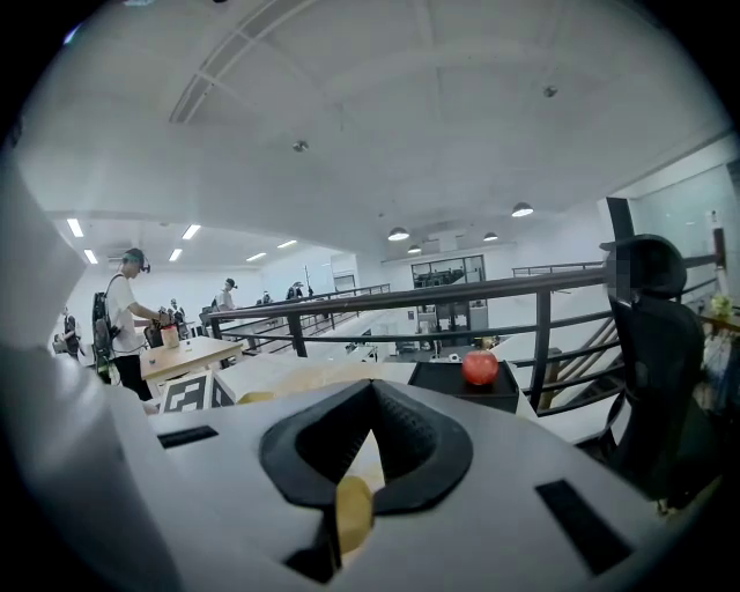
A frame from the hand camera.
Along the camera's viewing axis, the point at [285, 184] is 101.5 inches out.
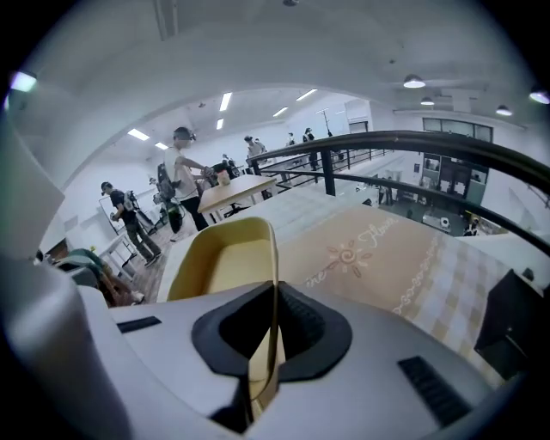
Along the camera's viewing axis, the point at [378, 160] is 135.7 inches out.
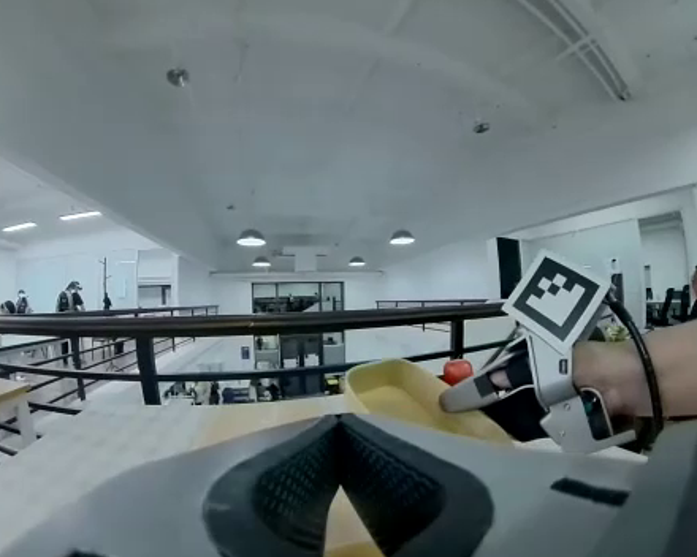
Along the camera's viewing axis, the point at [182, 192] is 136.6 inches out.
